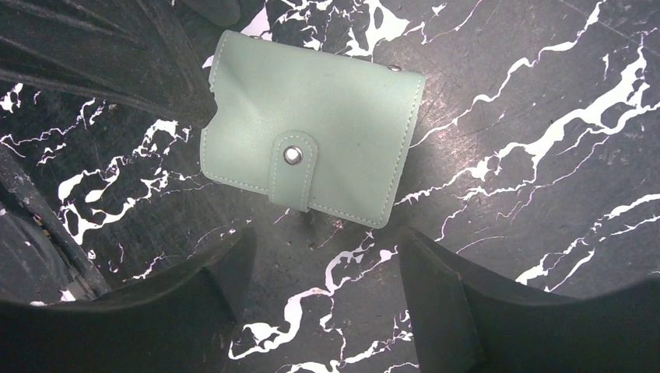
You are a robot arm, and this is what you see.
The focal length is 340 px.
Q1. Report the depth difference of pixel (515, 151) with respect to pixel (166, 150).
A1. -31 mm

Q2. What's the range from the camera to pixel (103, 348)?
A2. 52 mm

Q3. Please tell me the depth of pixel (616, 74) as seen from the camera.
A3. 157 mm

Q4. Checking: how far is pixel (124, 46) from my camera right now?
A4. 100 mm

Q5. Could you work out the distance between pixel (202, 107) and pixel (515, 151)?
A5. 150 mm

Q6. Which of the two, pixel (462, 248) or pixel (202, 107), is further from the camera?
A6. pixel (462, 248)

